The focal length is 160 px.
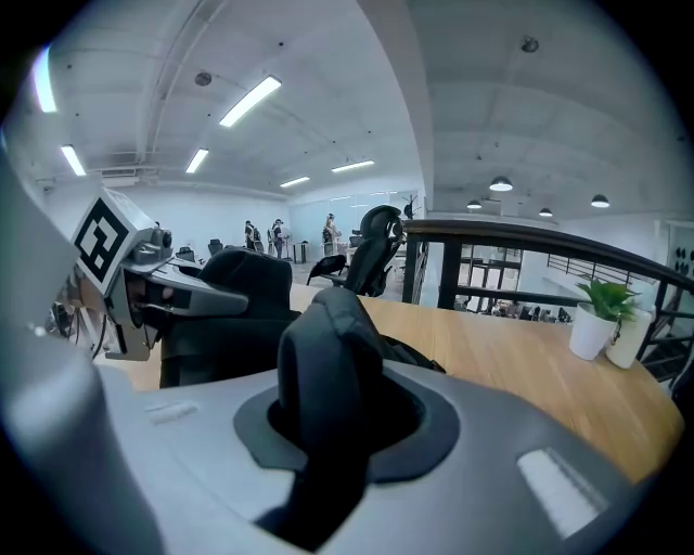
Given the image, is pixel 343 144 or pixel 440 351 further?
pixel 343 144

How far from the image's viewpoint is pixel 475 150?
3096mm

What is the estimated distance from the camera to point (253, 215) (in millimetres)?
5332

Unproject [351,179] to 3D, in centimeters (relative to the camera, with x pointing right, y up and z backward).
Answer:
(17.9, 322.4, -499.1)

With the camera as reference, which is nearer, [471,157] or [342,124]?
[342,124]

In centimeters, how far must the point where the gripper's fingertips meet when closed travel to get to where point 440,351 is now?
28.4

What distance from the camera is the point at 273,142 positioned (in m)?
3.520

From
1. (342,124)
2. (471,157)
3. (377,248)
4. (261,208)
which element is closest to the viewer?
(377,248)

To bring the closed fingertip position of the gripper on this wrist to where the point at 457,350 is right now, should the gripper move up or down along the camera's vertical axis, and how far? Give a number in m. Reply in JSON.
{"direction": "down", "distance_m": 0.100}

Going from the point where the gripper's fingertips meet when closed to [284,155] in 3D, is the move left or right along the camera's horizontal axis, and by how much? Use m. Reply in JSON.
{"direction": "left", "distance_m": 1.930}

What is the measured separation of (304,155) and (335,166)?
3.702ft

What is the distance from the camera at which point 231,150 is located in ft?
11.001

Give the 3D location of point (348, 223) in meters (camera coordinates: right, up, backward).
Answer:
(0.071, 1.752, -5.344)

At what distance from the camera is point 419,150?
1.847m

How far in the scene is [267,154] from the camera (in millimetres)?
4024

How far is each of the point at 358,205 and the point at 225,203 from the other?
452.0 centimetres

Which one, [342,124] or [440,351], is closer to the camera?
[440,351]

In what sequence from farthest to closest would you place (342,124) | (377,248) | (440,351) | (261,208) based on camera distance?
(261,208), (342,124), (377,248), (440,351)

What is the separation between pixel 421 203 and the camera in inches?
178.20

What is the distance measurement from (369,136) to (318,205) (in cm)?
284.9

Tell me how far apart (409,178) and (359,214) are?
1954mm

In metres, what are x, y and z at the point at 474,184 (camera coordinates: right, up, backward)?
(4.960, 3.540, -4.901)

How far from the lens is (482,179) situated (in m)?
4.308

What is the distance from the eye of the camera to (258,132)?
2972 mm

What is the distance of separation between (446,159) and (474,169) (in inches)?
45.16

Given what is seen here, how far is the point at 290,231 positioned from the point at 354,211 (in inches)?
106.04

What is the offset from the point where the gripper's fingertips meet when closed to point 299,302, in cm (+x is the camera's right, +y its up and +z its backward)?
(-15.8, -4.3, -45.6)
